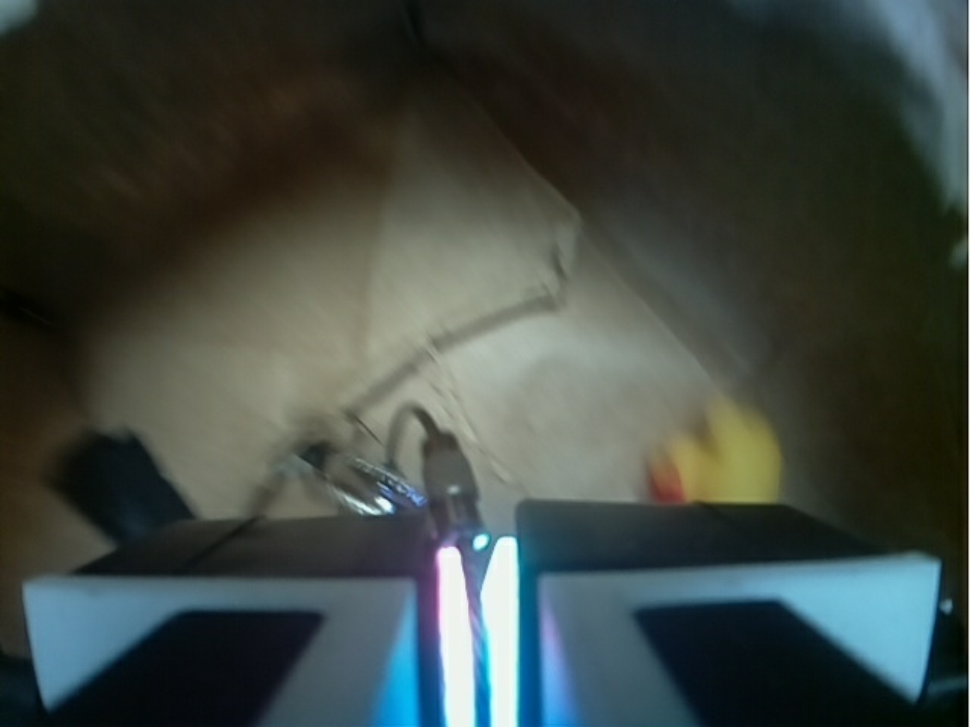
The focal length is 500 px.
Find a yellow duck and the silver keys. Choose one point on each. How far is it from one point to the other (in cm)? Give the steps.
Yellow duck: at (726, 453), depth ≈ 15.4 cm
Silver keys: at (396, 474), depth ≈ 15.3 cm
Gap across the image ≈ 10.3 cm
Depth gap = 15.4 - 15.3 = 0.1 cm
Total distance = √(gap across the image² + depth gap²) = √(10.3² + 0.1²) = 10.3 cm
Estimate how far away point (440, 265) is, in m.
0.162
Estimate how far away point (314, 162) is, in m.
0.165
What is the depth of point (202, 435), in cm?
15.2
